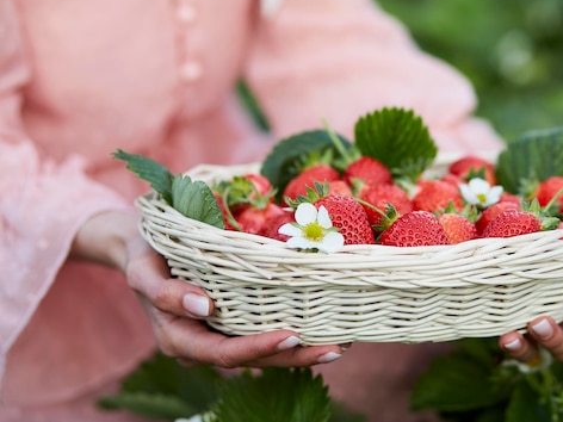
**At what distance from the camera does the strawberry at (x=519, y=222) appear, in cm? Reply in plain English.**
The depth is 86.0 cm.

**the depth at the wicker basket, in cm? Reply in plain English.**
Depth: 82.2 cm.

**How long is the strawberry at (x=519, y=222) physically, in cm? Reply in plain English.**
Probably 4.1 cm.

